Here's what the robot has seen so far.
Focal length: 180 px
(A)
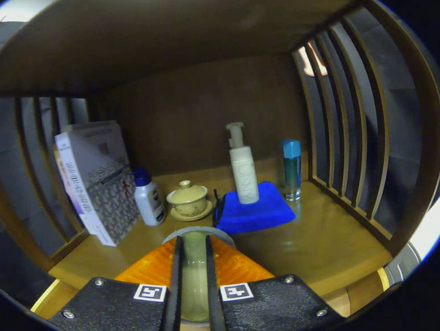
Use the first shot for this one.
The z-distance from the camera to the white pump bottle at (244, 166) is 34.5 centimeters.
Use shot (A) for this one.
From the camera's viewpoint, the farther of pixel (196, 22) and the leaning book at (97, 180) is the leaning book at (97, 180).
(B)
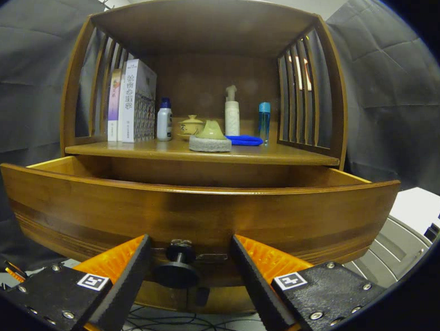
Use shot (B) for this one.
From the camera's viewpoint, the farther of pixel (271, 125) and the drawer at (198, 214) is pixel (271, 125).
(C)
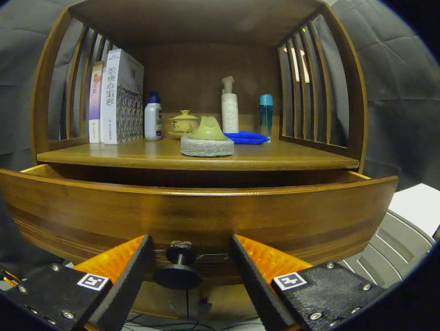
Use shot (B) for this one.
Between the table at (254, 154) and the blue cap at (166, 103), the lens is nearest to the table.
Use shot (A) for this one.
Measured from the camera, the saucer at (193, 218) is 33.2 centimeters away.
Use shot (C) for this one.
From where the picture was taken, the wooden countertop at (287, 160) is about 23.0 centimeters away.
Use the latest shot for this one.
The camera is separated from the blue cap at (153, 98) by 39.0 centimeters.
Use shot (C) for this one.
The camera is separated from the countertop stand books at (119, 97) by 31.6 centimeters.
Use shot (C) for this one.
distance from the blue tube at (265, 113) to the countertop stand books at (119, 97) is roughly 35.6 centimeters
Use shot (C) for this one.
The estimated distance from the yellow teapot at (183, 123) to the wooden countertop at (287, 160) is 27.2 centimeters.
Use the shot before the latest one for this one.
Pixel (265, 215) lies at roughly 14.2 centimeters from the camera.
